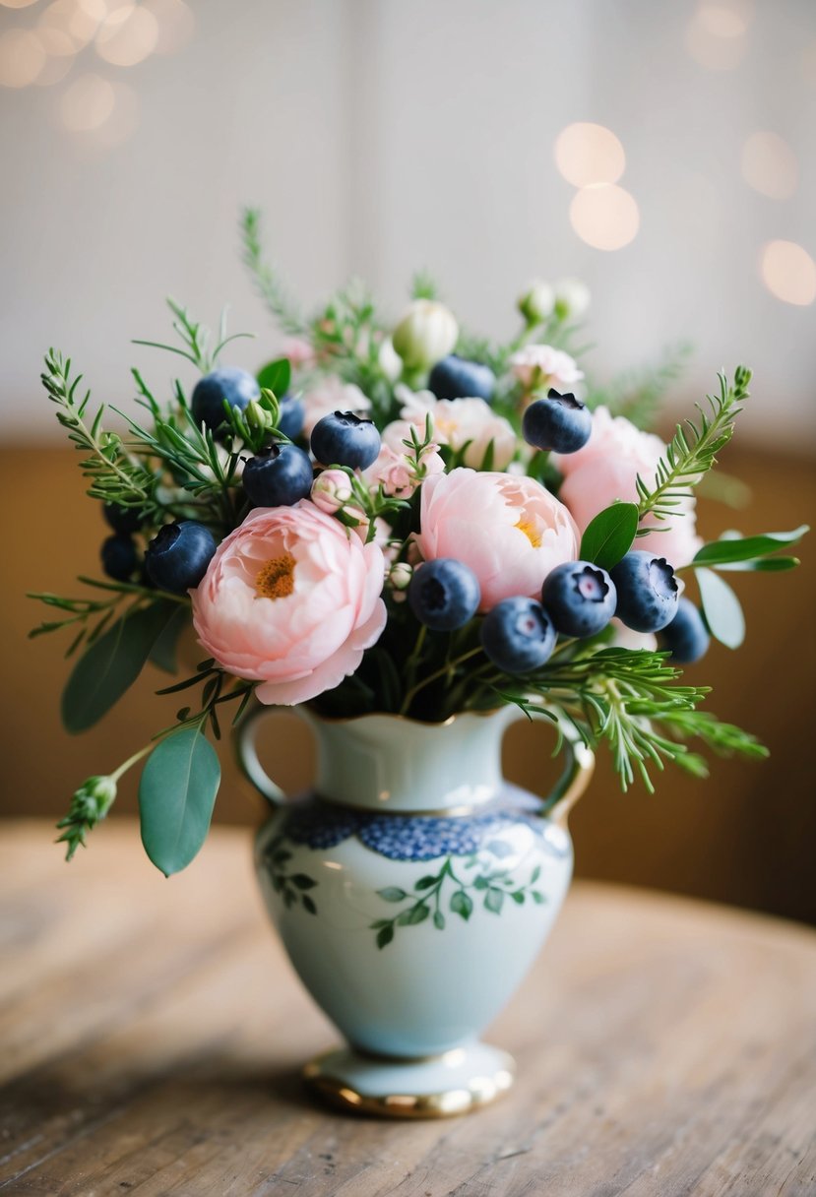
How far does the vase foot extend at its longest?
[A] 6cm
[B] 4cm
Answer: A
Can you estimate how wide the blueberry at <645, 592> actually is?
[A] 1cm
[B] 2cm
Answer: B
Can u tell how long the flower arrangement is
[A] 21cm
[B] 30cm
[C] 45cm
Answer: A
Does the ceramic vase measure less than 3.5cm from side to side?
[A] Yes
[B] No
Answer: B
